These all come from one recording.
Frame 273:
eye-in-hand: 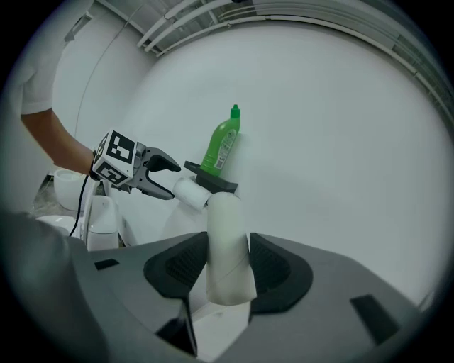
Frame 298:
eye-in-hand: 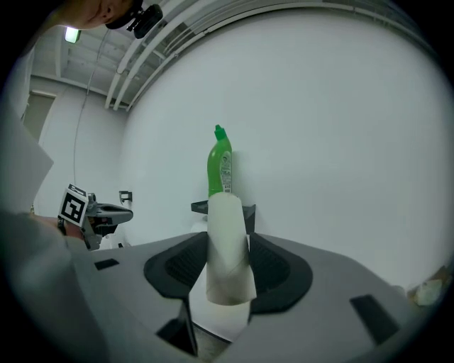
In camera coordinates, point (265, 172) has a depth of 0.292 m.
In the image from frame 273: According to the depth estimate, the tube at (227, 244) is 0.095 m from the camera.
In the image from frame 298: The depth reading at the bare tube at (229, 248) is 0.095 m.
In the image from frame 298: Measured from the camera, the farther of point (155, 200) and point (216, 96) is point (155, 200).
